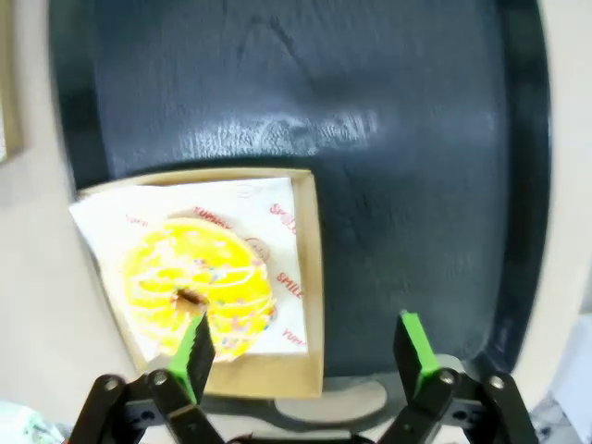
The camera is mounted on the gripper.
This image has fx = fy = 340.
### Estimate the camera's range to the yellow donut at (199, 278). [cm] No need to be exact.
roughly 17 cm

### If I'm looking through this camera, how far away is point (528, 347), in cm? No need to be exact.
roughly 23 cm

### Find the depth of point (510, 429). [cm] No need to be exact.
roughly 6 cm

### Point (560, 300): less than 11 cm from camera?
no

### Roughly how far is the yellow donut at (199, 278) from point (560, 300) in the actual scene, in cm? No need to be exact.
roughly 27 cm

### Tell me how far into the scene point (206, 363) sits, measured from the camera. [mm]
roughly 122 mm

